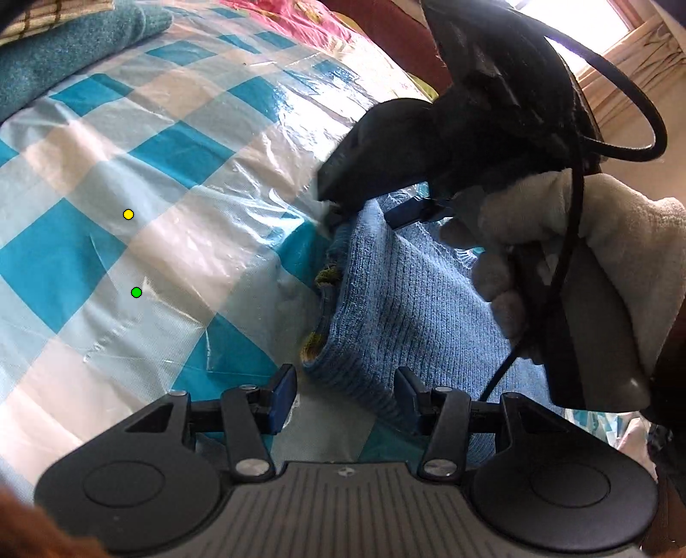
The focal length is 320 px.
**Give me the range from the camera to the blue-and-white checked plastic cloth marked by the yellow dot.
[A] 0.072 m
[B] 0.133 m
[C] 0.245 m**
B

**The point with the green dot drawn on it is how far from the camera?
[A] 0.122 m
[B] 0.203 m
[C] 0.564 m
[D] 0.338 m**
A

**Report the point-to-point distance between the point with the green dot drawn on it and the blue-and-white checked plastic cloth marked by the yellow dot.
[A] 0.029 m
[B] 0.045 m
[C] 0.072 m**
B

